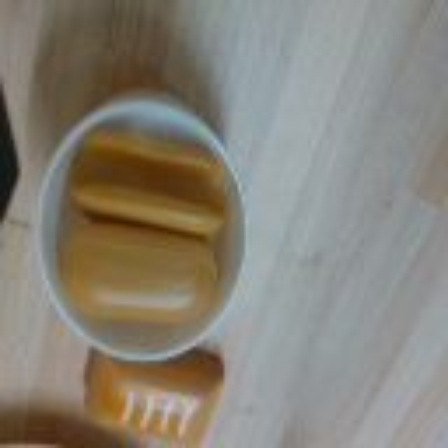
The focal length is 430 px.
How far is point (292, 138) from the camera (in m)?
0.268
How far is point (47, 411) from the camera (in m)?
0.330
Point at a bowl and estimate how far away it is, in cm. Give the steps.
Location: (155, 113)
Endpoints: (40, 225), (246, 225)
Apparent size = 246 - 40 = 206 px
Real size ≈ 11.1 cm
Depth = focal length · real size / apparent size = 430 · 11.1 / 206 = 23.2 cm
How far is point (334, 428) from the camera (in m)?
0.370
